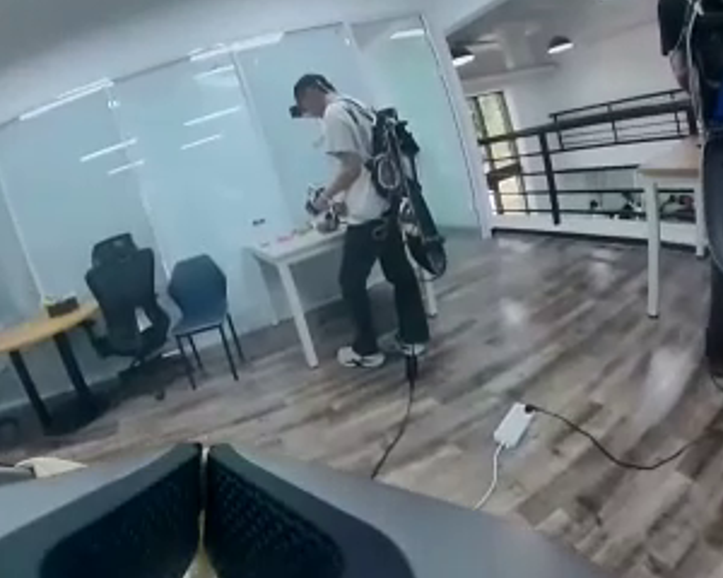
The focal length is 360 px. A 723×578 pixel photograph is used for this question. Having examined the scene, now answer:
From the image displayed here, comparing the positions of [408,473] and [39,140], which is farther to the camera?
[39,140]

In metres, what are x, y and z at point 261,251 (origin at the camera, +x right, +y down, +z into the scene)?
(-0.630, -0.242, 2.295)

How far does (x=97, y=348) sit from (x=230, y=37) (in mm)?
2683

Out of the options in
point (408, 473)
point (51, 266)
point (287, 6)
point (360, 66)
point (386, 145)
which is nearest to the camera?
point (408, 473)

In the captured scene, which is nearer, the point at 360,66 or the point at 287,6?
the point at 287,6

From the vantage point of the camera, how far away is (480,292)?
275.3 cm

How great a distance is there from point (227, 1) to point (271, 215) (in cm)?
186.3

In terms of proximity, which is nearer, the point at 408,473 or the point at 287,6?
the point at 408,473

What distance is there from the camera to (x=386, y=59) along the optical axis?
10.523 feet

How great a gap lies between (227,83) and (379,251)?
1893 millimetres

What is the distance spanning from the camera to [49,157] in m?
1.96

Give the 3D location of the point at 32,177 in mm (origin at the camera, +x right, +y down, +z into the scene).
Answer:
(-2413, -877, 1915)

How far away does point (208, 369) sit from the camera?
243.8 centimetres

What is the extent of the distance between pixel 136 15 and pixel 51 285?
233.6cm

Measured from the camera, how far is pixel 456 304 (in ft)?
8.76

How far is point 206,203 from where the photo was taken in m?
2.62

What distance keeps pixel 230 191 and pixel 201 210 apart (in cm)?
28.3

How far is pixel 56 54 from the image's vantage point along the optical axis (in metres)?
1.79

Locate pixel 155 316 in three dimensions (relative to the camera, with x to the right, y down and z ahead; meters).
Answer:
(-1.352, 0.205, 2.169)

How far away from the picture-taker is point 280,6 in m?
2.59

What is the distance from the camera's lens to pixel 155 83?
88.69 inches

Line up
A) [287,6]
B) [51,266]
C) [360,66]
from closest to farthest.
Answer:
1. [51,266]
2. [287,6]
3. [360,66]

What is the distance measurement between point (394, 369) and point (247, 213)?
5.463ft
